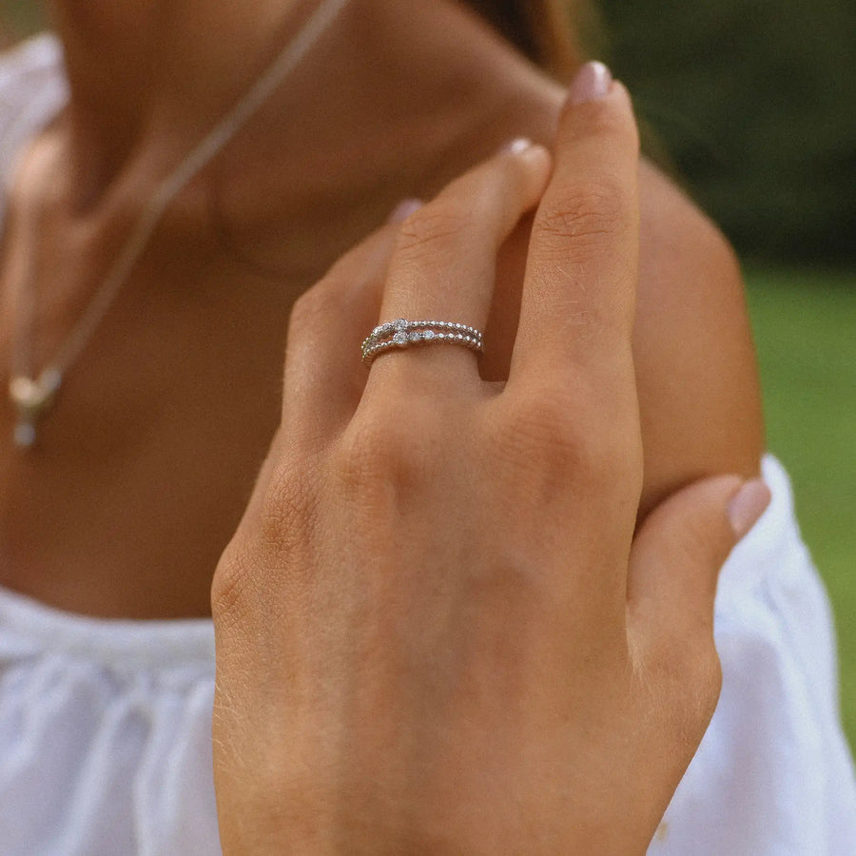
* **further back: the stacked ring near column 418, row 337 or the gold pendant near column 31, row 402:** the gold pendant
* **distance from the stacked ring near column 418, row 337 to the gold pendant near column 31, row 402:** 6 inches
